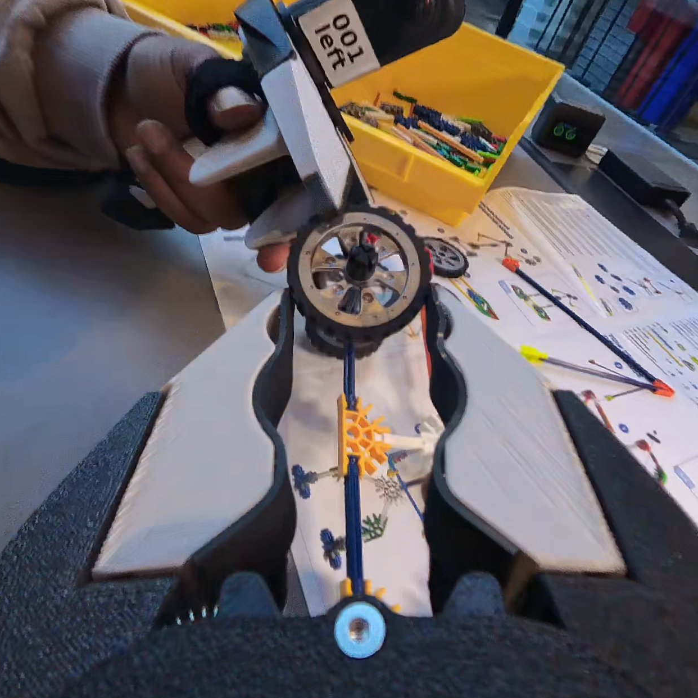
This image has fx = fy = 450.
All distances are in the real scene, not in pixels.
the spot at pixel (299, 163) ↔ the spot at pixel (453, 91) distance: 52.1 cm
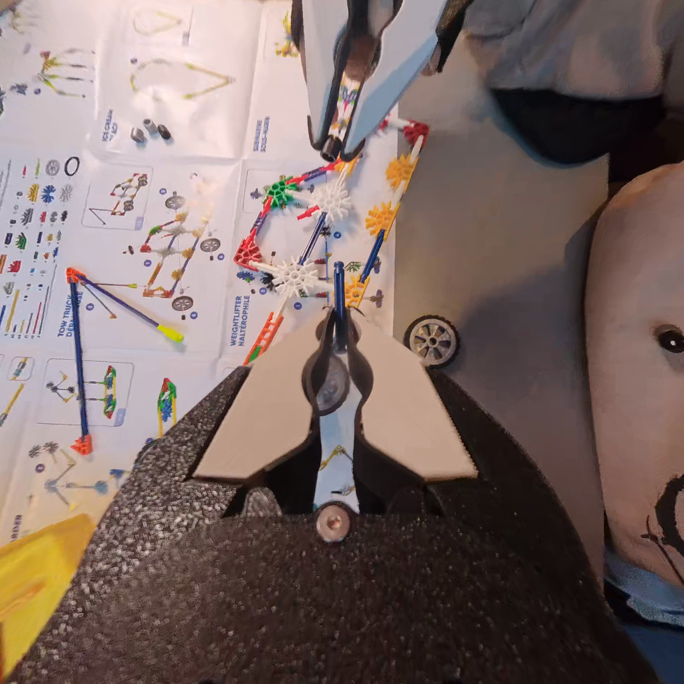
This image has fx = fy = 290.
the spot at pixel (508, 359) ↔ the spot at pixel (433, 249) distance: 11.4 cm
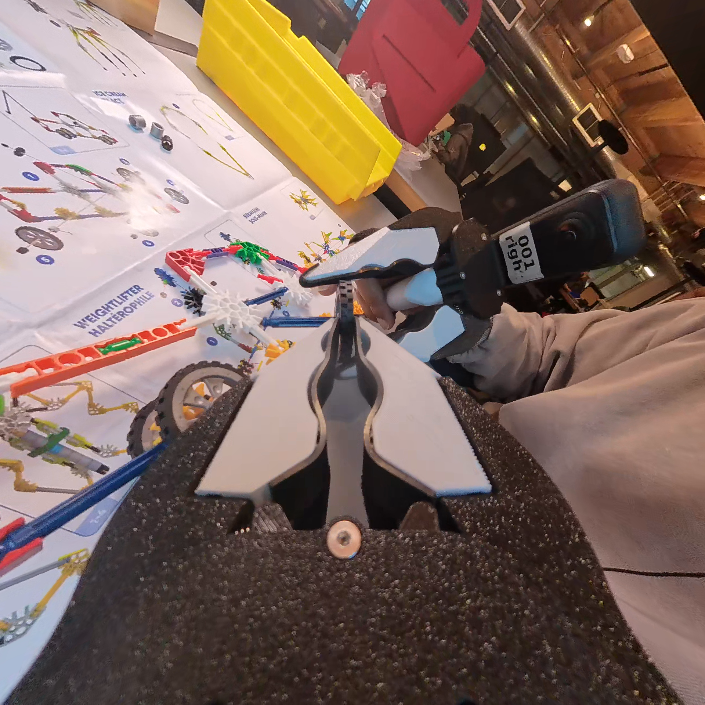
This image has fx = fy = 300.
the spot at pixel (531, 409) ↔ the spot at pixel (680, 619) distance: 15.5 cm
